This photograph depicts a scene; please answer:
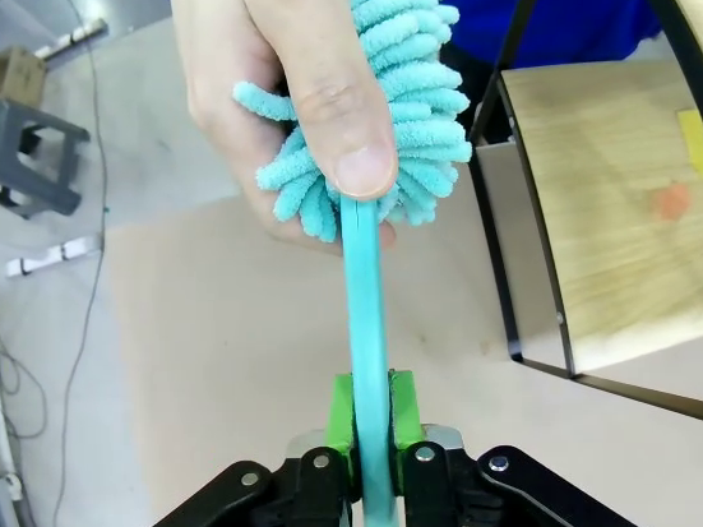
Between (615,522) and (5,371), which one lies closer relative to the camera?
(615,522)

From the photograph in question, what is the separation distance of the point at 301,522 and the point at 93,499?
170.3 centimetres

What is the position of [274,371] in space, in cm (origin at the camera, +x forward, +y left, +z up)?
(43.3, 7.3, -10.4)

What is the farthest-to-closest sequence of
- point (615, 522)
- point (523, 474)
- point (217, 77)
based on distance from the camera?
point (217, 77) > point (523, 474) > point (615, 522)

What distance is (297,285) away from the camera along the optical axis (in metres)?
0.441

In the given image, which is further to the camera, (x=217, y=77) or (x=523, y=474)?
(x=217, y=77)

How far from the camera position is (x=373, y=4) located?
0.117m

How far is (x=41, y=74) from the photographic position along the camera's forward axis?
5.193 feet

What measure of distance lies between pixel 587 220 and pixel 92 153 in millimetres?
1722

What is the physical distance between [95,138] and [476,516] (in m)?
1.832

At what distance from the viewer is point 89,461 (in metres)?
1.330

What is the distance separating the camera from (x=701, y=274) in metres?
0.250

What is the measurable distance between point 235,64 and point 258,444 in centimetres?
39.1

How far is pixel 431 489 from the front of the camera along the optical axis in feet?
0.295

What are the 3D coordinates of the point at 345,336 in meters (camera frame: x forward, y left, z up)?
(0.430, 0.006, -0.068)

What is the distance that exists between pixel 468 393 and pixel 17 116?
1.556m

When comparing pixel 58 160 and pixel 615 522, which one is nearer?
pixel 615 522

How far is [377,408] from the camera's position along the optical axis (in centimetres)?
11.8

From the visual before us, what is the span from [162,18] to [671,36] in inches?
76.28

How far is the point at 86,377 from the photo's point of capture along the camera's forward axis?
4.525 feet

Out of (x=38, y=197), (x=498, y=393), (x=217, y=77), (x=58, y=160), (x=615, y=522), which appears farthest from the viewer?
(x=58, y=160)

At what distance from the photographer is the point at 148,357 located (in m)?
0.448

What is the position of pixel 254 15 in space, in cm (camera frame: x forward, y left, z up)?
(10.8, 2.5, 6.5)
